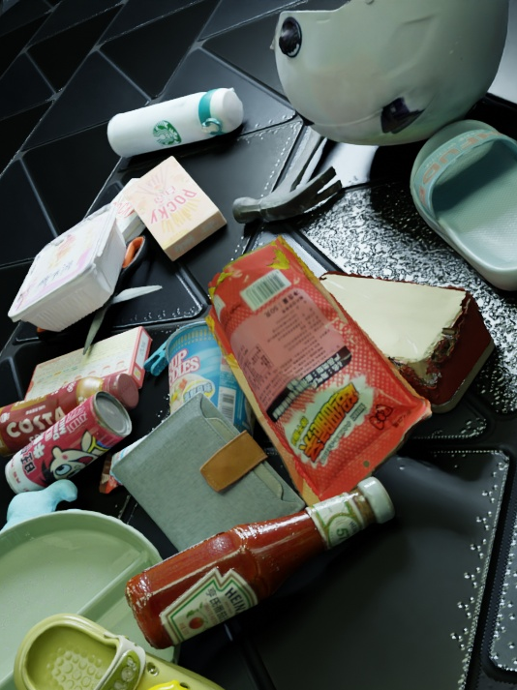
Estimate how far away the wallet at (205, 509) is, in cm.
71.8
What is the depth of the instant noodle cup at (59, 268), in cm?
109.3
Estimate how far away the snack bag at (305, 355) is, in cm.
72.3
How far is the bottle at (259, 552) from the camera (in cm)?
66.0
